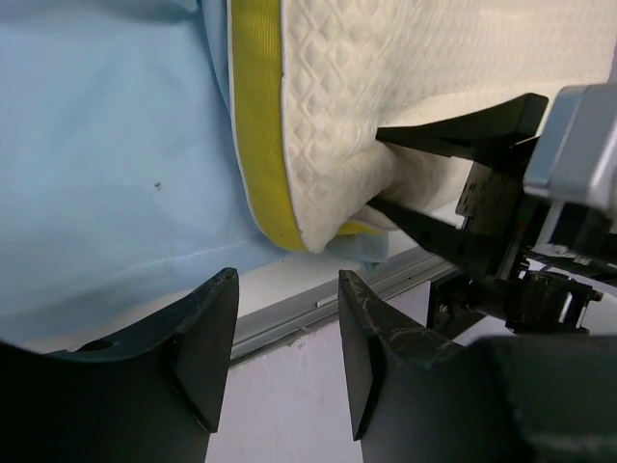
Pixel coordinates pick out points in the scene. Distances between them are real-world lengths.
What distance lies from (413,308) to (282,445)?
0.723ft

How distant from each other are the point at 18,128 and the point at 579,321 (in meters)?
0.524

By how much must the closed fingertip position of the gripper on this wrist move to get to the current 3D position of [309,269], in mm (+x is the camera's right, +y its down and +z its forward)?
(13, 14, 194)

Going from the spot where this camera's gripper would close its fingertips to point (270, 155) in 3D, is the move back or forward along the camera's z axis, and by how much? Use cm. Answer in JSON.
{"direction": "forward", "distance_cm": 6.9}

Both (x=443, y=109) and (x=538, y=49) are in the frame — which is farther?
(x=538, y=49)

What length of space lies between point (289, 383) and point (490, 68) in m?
0.338

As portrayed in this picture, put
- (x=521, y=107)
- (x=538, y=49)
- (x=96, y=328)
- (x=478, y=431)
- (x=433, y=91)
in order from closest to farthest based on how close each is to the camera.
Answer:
(x=478, y=431), (x=521, y=107), (x=96, y=328), (x=433, y=91), (x=538, y=49)

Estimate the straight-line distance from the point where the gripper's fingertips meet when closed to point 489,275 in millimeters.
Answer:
112

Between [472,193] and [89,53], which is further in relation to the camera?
[472,193]

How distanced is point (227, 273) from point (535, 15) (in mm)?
409

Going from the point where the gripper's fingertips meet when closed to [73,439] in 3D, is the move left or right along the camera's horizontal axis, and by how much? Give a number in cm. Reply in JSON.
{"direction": "left", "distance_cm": 2.5}

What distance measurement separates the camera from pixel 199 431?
0.314 feet

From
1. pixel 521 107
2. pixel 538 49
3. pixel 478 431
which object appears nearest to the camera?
pixel 478 431

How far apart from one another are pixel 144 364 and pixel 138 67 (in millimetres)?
190

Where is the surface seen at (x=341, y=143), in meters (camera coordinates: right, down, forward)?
(0.024, -0.053, 0.220)

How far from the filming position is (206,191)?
24.8 centimetres

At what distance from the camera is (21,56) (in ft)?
0.572

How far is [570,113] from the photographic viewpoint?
135mm

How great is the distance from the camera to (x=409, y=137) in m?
0.245

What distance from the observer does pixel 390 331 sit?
8.5 cm

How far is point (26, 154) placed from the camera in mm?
178

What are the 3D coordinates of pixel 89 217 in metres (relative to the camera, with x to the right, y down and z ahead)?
(-0.115, -0.010, 0.204)

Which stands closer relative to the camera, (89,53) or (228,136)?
(89,53)

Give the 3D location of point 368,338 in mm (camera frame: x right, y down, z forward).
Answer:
(15, 22, 82)

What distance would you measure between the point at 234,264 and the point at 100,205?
0.107m

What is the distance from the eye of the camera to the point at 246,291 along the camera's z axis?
30.3 cm

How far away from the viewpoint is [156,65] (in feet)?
0.686
